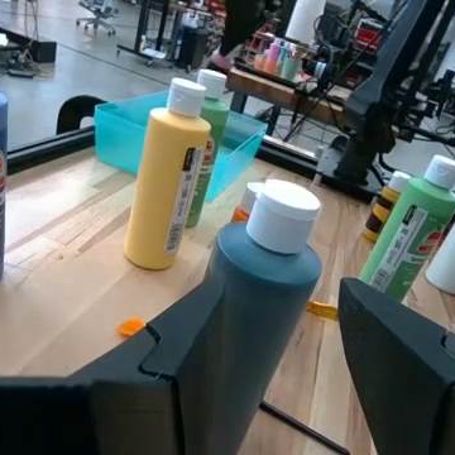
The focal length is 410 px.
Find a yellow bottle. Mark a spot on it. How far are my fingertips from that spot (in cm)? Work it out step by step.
Where the fingertips would meet: pixel (286, 302), depth ≈ 11.0 cm
Yellow bottle: pixel (178, 130), depth ≈ 32.7 cm
Forward = object depth - fingertip depth = 32.7 - 11.0 = 21.7 cm
Right of the fingertips ≈ -6.5 cm
Down from the fingertips ≈ -9.9 cm
Distance = √(forward² + right² + down²) = √(21.7² + (-6.5)² + (-9.9)²) = 24.7 cm
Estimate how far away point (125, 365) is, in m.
0.062
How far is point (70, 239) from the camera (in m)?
0.400
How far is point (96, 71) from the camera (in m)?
3.714
